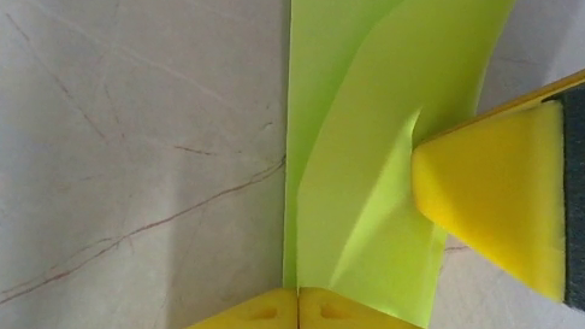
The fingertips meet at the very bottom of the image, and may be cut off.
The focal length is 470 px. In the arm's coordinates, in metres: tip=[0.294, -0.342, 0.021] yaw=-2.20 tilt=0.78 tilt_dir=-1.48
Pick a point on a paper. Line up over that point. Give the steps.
Paper: pixel (401, 7)
Where the gripper would land: (290, 310)
Error right in the image ≈ 0.029 m
Error up in the image ≈ 0.066 m
Image right, in the arm's axes = (cos(yaw), sin(yaw)) = (cos(-2.20), sin(-2.20)) = (-0.589, -0.808)
Image up, in the arm's axes = (-sin(yaw), cos(yaw)) = (0.808, -0.589)
Move = error right × image right + error up × image up = 0.029 × (-0.589, -0.808) + 0.066 × (0.808, -0.589) = (0.036, -0.062) m
Goal = tip + move = (0.294, -0.342) + (0.036, -0.062) = (0.330, -0.404) m
Distance to move = √(0.036² + (-0.062)²) = 0.072 m
Lined up before the move (within 0.02 m)? 0.072 ≥ 0.02, so no
